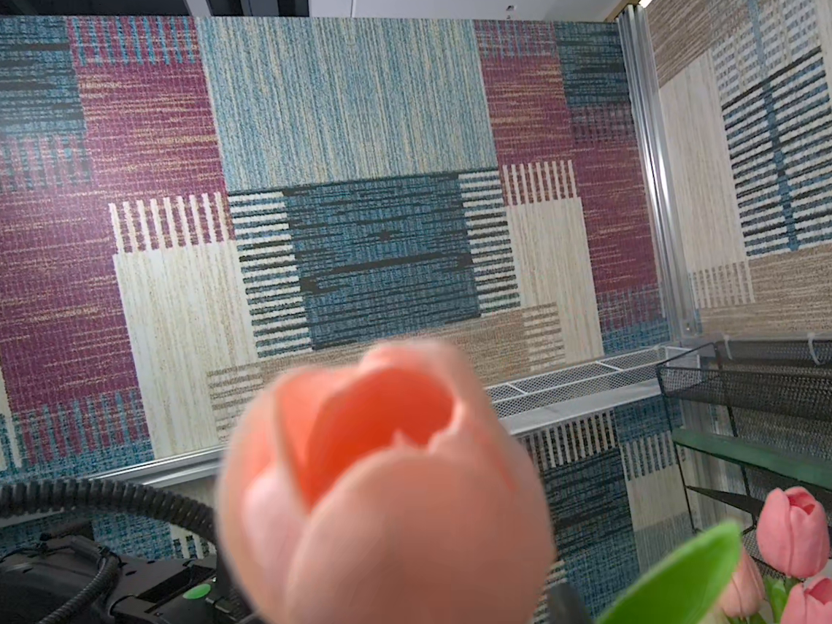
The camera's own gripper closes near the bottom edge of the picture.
### Measured only along the gripper's pointing direction, how far away from the fingertips is the pink tulip at (792, 528) in millimeters?
approximately 141 millimeters

### how far left or right do the fingers have to go to be in line with the pink tulip at (792, 528)
(Unit: millimeters)
167 millimeters right

